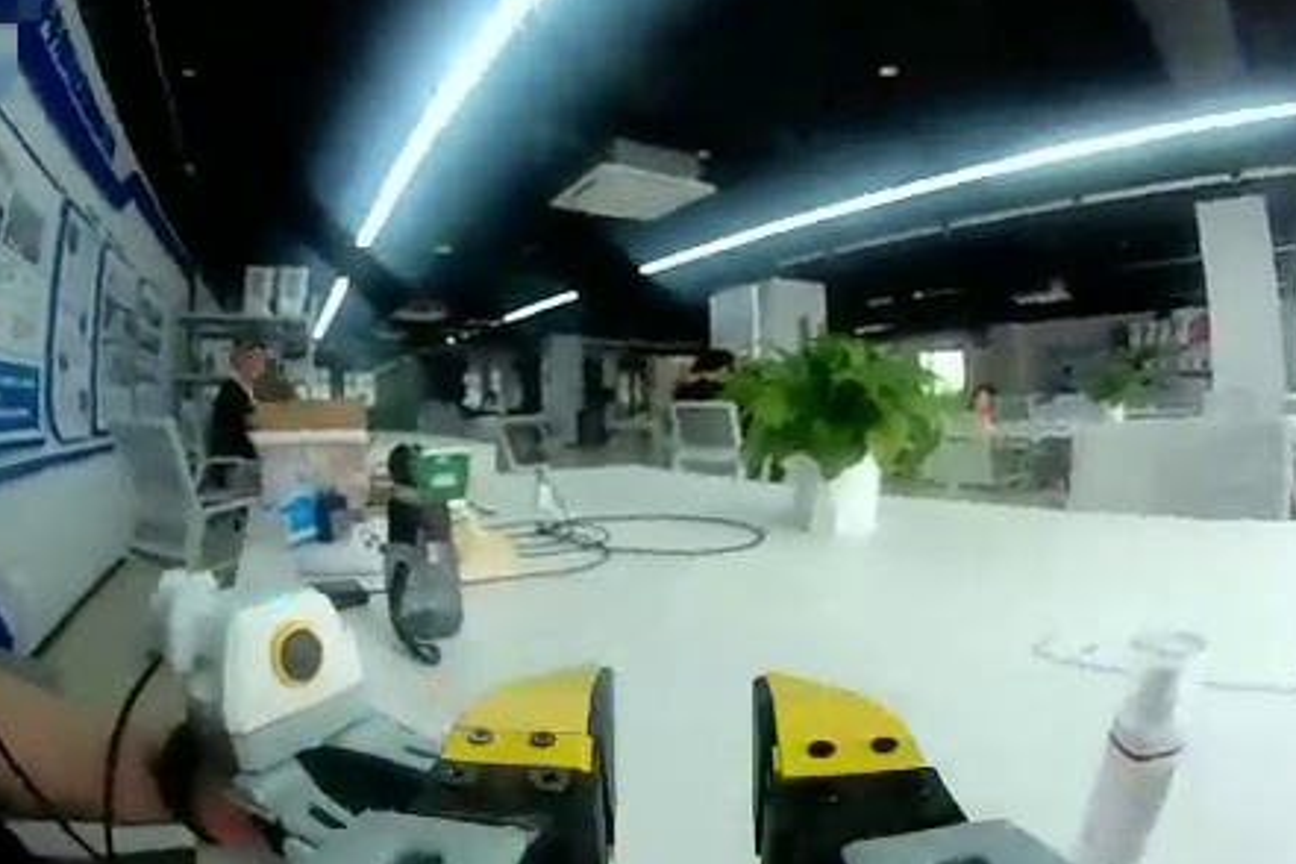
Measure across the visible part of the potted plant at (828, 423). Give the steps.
Real size ≈ 26.3 cm
Endpoints: (784, 469), (902, 350)
Size in pixels = √((902 - 784)² + (469 - 350)²) = 168 px
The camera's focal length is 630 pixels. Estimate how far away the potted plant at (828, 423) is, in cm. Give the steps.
Distance = focal length · real size / size in pixels = 630 · 26.3 / 168 = 98.6 cm
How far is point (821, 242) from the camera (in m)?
5.211
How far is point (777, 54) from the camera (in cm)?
283.6
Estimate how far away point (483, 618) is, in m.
0.567
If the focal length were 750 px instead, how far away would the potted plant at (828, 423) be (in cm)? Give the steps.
Distance = focal length · real size / size in pixels = 750 · 26.3 / 168 = 117.4 cm
